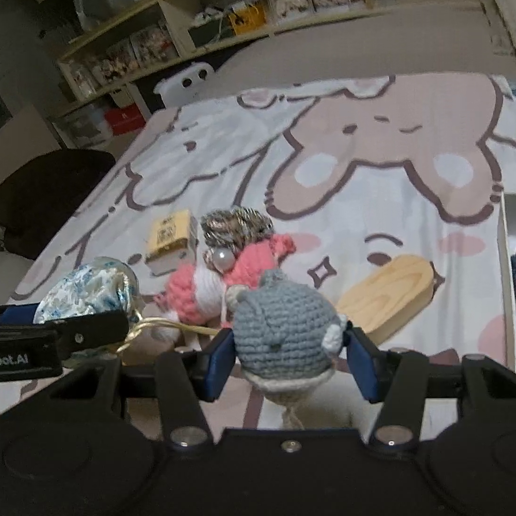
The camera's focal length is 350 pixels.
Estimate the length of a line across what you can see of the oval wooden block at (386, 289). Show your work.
Physical span ≈ 5.0 cm
Endpoints: (372, 272), (411, 319)
Span in the image = √((411 − 372)² + (319 − 272)²) = 61 px
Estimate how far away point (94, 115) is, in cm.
147.6
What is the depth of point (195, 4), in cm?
112.6
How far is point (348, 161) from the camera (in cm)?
42.0
